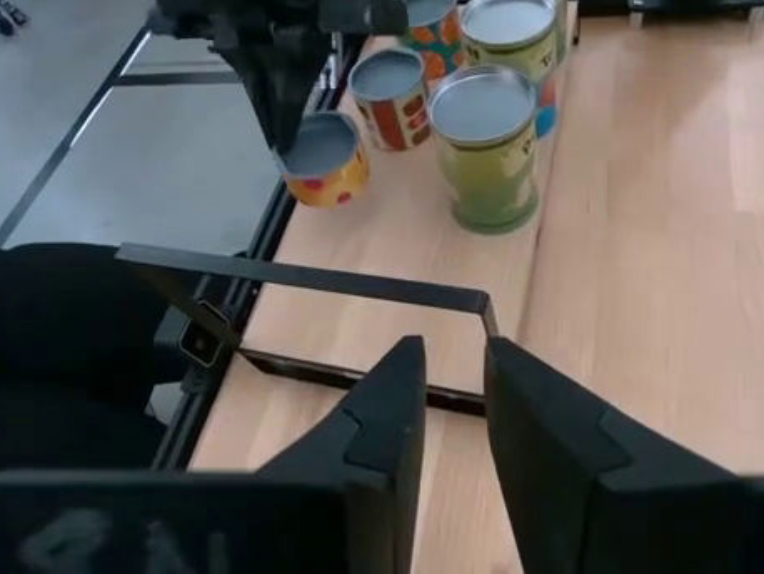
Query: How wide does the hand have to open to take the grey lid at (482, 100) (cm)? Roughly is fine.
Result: Approximately 6cm
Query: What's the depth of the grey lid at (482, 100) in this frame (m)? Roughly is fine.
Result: Approximately 0.34m
